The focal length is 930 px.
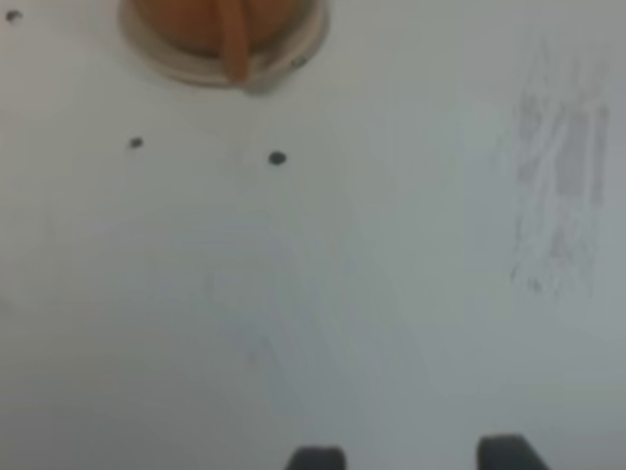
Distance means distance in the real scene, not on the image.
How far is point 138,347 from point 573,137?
0.240 metres

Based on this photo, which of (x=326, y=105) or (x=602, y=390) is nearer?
(x=602, y=390)

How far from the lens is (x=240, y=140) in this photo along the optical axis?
47.2 centimetres

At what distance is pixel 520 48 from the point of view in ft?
1.677

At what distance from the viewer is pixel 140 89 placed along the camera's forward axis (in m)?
0.490

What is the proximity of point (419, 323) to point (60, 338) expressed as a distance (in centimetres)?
15.5

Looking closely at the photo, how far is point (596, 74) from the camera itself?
50.0 centimetres

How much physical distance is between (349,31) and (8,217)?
205 millimetres

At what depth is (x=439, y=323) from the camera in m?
0.412

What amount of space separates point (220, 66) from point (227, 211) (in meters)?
0.084

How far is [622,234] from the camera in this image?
44.0 centimetres

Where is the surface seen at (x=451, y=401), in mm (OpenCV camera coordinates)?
(58, 70, 390)

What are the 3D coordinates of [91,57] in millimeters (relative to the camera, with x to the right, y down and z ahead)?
(-116, -93, 503)

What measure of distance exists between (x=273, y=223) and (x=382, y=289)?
62mm

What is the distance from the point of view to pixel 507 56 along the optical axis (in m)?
0.508

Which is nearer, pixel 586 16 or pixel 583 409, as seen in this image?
pixel 583 409

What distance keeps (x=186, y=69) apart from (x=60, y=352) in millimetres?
163

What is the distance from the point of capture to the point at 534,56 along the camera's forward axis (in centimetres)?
50.8

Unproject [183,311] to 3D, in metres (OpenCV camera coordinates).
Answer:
(-0.057, 0.034, 0.416)

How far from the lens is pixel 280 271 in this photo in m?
0.428

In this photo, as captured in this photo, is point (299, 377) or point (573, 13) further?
point (573, 13)
